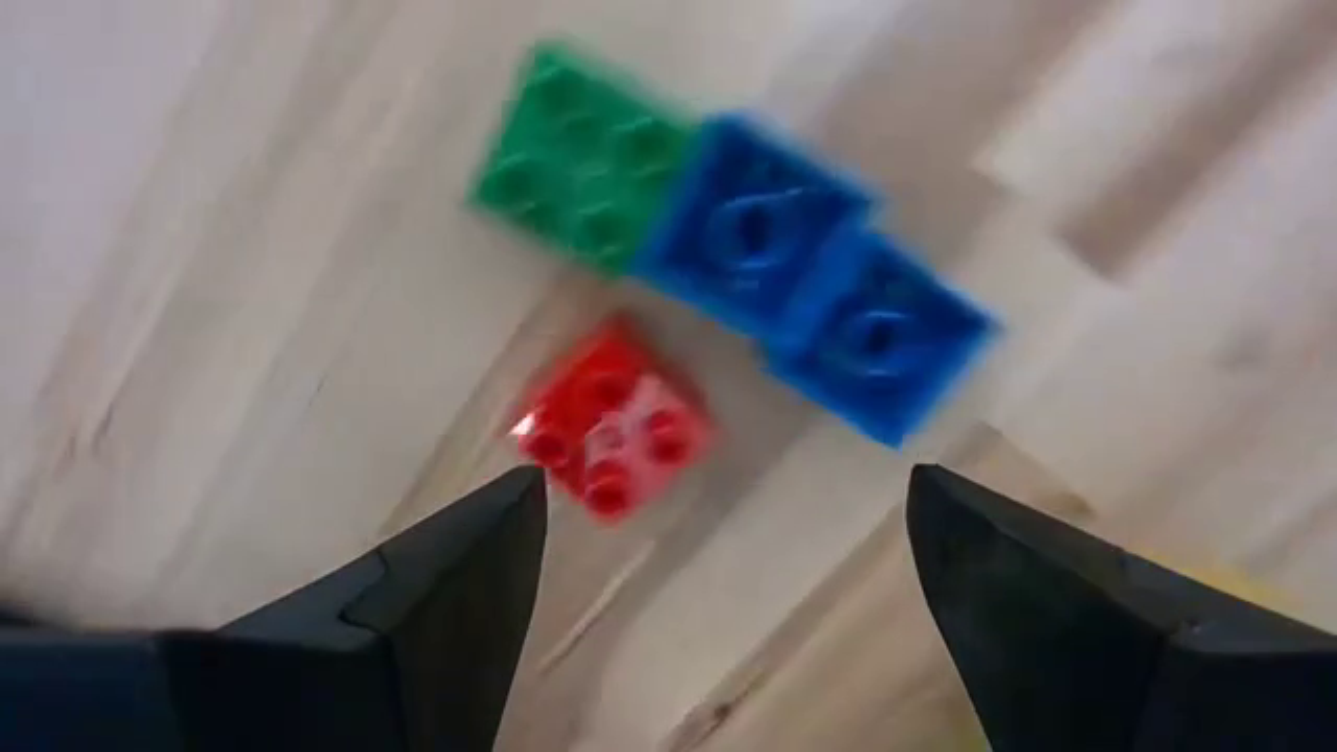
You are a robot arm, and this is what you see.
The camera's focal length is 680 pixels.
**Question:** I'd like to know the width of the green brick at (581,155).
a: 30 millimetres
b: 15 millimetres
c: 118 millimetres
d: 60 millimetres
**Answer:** a

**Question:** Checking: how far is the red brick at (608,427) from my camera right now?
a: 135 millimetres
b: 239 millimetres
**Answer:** a

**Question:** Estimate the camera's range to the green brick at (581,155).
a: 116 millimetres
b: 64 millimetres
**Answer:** a

